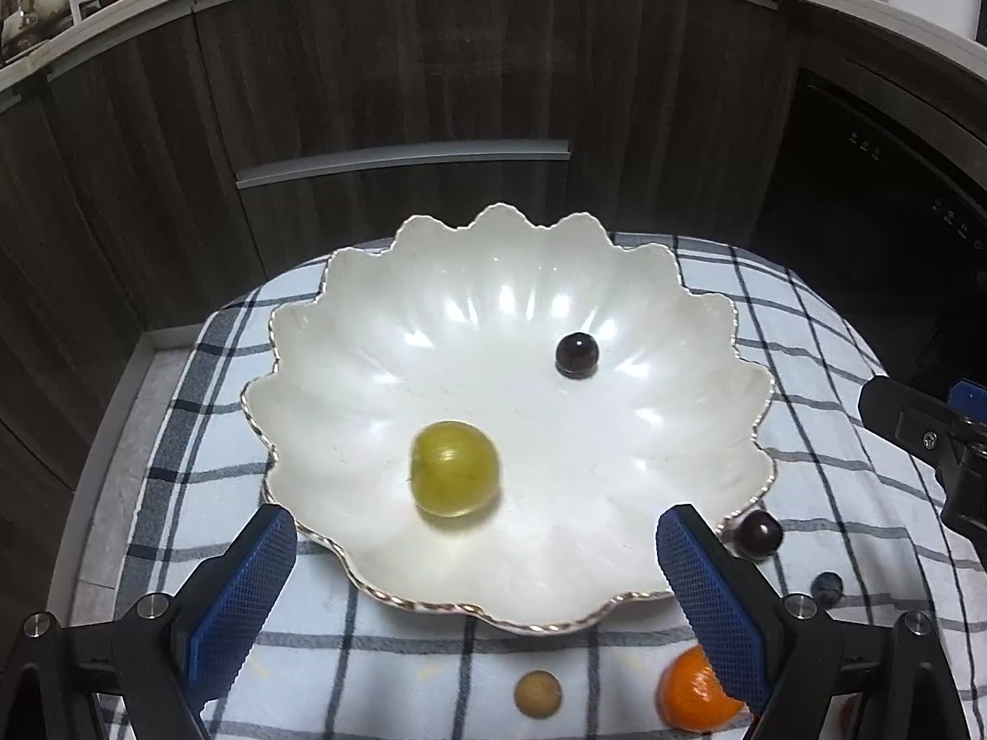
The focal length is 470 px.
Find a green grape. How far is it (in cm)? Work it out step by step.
Location: (455, 468)
Endpoints: (409, 473), (500, 473)
Size in pixels = 500 - 409 = 91 px
True size ≈ 4.4 cm
Depth = focal length × true size / size in pixels = 470 × 4.4 / 91 = 22.7 cm
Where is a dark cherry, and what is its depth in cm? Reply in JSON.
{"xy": [757, 532], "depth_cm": 21.6}
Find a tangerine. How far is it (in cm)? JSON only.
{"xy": [692, 694], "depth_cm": 15.5}
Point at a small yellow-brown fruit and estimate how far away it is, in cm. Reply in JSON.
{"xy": [537, 694], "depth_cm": 17.3}
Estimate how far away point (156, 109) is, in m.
0.575
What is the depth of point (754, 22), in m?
0.515
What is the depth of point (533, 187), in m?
0.778
